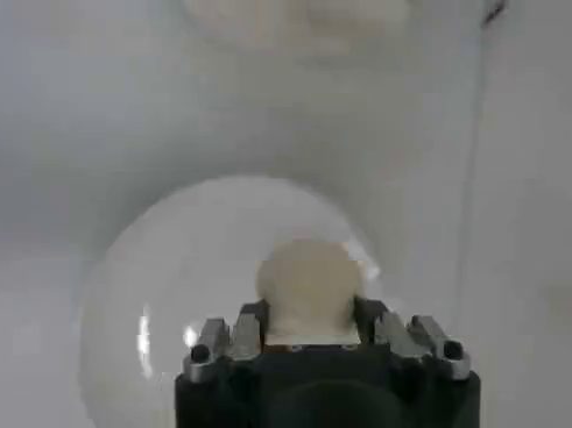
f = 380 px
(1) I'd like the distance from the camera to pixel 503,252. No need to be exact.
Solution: Depth: 43 centimetres.
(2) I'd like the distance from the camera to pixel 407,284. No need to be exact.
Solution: Depth: 44 centimetres.
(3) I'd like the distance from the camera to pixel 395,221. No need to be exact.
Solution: Depth: 44 centimetres.
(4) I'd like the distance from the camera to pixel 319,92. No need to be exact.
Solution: Depth: 41 centimetres.
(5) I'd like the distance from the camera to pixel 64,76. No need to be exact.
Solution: Depth: 33 centimetres.
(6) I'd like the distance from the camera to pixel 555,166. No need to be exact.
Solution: Depth: 39 centimetres.
